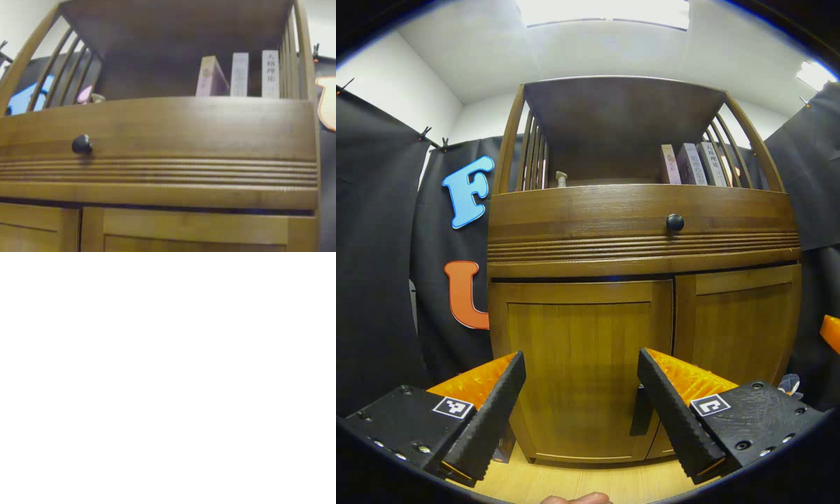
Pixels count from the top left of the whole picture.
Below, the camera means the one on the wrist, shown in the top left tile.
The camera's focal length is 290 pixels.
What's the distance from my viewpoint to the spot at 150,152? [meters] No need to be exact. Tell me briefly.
Measured from the camera, the spot at 150,152 is 0.34 meters away.

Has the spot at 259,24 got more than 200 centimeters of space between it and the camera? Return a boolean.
false

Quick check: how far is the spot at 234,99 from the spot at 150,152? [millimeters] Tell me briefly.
The distance from the spot at 234,99 to the spot at 150,152 is 130 millimeters.

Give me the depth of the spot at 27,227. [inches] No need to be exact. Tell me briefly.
The distance from the camera to the spot at 27,227 is 14 inches.

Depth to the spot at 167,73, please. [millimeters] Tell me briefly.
Relative to the camera, the spot at 167,73 sits at a depth of 931 millimeters.

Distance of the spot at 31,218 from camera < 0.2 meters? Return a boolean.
false

